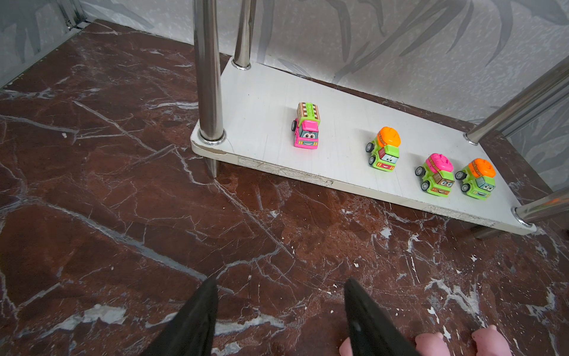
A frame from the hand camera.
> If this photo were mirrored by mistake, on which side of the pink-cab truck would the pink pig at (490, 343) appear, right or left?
Left
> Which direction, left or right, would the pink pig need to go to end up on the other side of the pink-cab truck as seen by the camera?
Left
